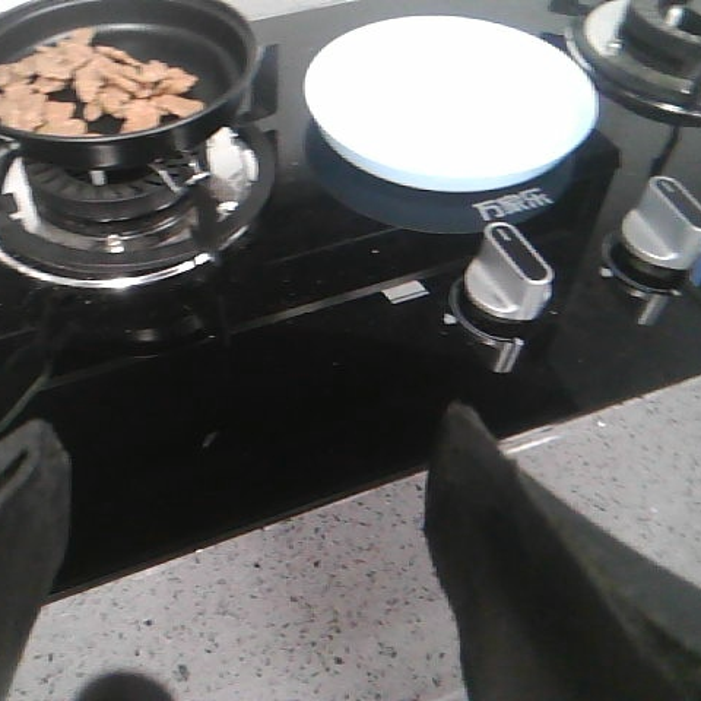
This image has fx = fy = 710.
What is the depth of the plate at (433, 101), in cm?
45.4
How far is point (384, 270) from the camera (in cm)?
39.9
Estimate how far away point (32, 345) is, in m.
0.371
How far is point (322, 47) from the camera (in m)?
0.562
